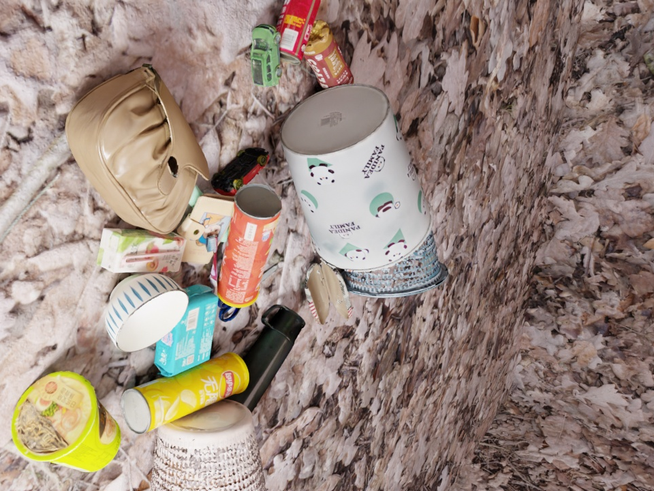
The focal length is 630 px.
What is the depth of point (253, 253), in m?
0.913
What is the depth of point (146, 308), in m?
0.814
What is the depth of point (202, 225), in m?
0.911
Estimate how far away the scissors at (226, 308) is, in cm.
111.2
